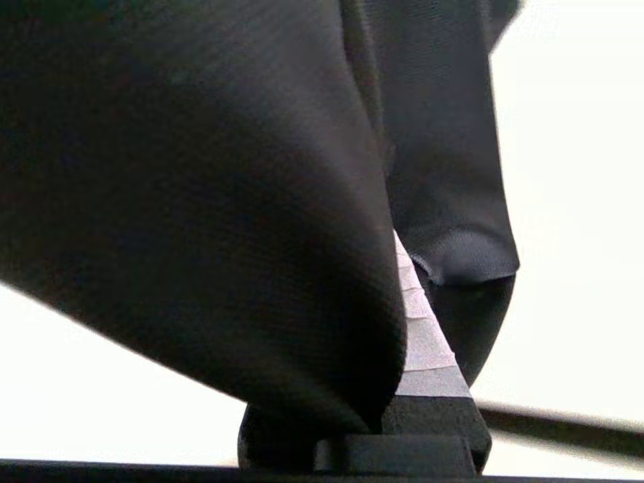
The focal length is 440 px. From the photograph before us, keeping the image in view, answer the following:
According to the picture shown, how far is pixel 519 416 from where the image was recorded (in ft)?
1.45

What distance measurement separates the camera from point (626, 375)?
400 mm

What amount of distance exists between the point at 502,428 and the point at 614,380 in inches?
4.39

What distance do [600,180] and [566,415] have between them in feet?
0.75

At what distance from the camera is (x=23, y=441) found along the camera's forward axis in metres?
0.52

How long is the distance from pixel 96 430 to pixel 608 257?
0.67 meters

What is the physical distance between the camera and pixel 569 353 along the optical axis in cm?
42.9

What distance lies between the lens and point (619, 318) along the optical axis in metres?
0.41

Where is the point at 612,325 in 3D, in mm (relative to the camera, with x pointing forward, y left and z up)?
(413, -270, -78)

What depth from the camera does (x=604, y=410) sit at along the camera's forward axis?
0.40m

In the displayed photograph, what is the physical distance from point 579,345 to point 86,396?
0.60 metres

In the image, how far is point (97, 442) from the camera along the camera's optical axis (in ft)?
1.95

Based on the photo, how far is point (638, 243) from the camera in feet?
1.36

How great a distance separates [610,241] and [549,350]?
0.12m

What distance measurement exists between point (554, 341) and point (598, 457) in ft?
0.34

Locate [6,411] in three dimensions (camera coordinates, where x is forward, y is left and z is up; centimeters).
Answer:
(50.8, 38.4, -20.7)

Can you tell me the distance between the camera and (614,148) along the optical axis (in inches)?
16.86

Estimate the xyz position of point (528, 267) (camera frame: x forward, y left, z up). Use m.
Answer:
(0.458, -0.213, -0.027)
